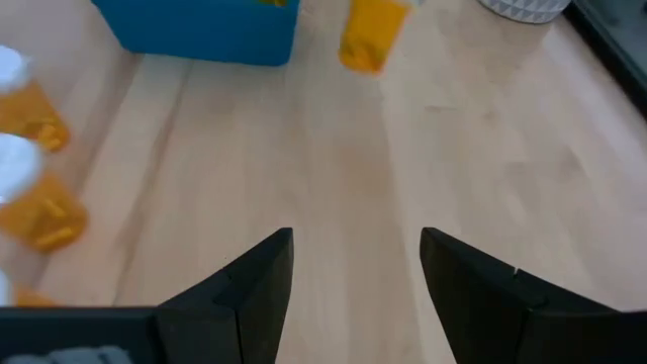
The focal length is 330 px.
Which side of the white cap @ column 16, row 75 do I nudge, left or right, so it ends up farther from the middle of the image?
Right.
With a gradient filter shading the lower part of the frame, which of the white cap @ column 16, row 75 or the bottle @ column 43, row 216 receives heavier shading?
The bottle.
